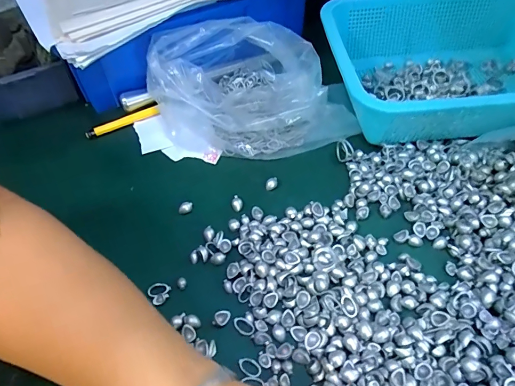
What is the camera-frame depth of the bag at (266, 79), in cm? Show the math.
Edges: (162, 119), (357, 121)
Real size parallel to the image plane ≈ 19.5 cm
Size in the image = √((357 − 162)² + (121 − 119)²) = 195 px
Focal length ≈ 390 px
Depth = focal length × real size / size in the image = 390 × 19.5 / 195 = 39.0 cm
